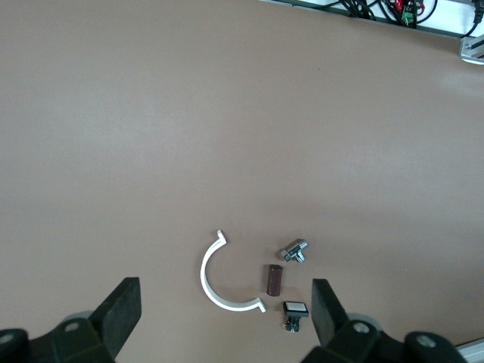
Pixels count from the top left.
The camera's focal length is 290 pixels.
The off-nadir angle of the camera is 5°.
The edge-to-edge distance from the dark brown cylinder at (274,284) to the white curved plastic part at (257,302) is 2 cm.
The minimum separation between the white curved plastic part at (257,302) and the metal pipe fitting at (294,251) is 9 cm.
